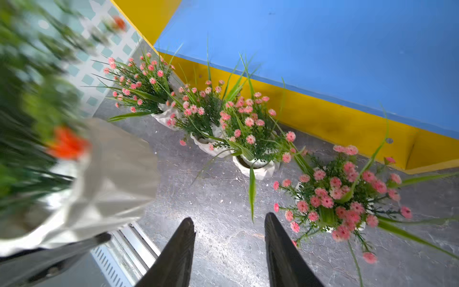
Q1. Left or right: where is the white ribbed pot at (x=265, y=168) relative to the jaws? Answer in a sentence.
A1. In the photo, the white ribbed pot at (x=265, y=168) is found to the right of the gripper.

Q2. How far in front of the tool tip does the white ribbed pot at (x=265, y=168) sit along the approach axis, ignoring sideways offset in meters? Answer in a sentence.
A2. The approach-axis offset between the TCP and the white ribbed pot at (x=265, y=168) is 0.151 m.

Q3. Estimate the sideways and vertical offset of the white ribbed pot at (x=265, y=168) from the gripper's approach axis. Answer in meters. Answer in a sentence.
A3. The alignment correction needed for the white ribbed pot at (x=265, y=168) in the tool frame is 0.063 m right and 0.069 m down.

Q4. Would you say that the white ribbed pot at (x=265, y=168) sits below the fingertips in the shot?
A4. No.

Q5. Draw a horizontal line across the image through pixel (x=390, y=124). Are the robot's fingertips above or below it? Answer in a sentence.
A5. In the image, the robot's fingertips are below pixel (x=390, y=124).

